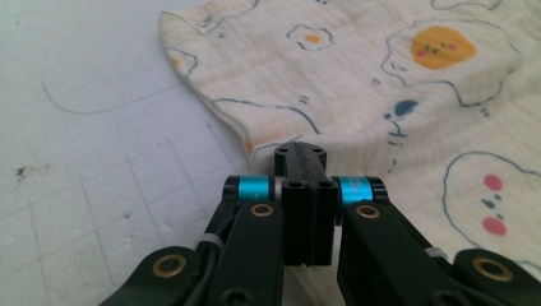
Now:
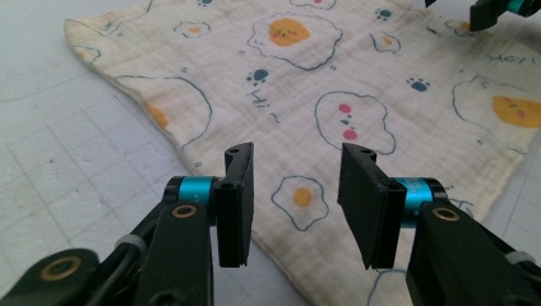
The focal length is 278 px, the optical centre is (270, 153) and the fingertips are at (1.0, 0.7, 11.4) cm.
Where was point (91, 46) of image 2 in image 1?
[187, 50]
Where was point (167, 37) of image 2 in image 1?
[280, 46]
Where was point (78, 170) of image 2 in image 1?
[157, 238]
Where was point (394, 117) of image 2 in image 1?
out of view
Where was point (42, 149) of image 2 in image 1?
[119, 195]
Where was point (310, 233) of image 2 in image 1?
out of view
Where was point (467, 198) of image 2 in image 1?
out of view
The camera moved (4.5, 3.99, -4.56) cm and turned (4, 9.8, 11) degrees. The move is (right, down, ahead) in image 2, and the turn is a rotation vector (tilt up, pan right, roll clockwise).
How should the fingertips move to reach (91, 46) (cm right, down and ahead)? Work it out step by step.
Match in image 1: (187, 50)
Lens distortion: small
Without the rotation = (187, 50) rotated by (-4, -9.8, -11) degrees = (117, 88)
Parallax in y = 88 - 46 = 42 px
Pixels from centre = 88 - 153 = -65 px
Depth = (focal length * move down - pixels from centre * move ahead) / parallax = (278 * 3.99 - (-65) * (-4.56)) / 42 = (1109.22 - 296.4) / 42 = 812.82 / 42 = 19.4 cm
Right of the camera = (x - centre x) * depth / focal length = (91 - 270) * 19.4 / 278 = -12.5 cm
Down from the camera = (y - centre y) * depth / focal length = (46 - 153) * 19.4 / 278 = -7.5 cm
Offset = (right, down, depth) - fingertips = (-12.5, -7.5, 19.4) - (1.0, 0.7, 11.4) = (-13.5, -8.2, 8.0) cm
Between the fingers? no
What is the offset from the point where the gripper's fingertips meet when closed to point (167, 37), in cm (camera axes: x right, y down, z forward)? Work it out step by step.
Match in image 1: (280, 46)
Lens distortion: small
Without the rotation = (280, 46) rotated by (-4, -9.8, -11) degrees = (214, 71)
Parallax in x = 214 - 167 = 47 px
Pixels from centre = 214 - 270 = -56 px
Depth = (focal length * move right - pixels from centre * move ahead) / parallax = (278 * 4.5 - (-56) * (-4.56)) / 47 = (1251 - 255.36) / 47 = 995.64 / 47 = 21.2 cm
Right of the camera = (x - centre x) * depth / focal length = (167 - 270) * 21.2 / 278 = -7.9 cm
Down from the camera = (y - centre y) * depth / focal length = (37 - 153) * 21.2 / 278 = -8.8 cm
Offset = (right, down, depth) - fingertips = (-7.9, -8.8, 21.2) - (1.0, 0.7, 11.4) = (-8.9, -9.5, 9.8) cm
Between the fingers? no
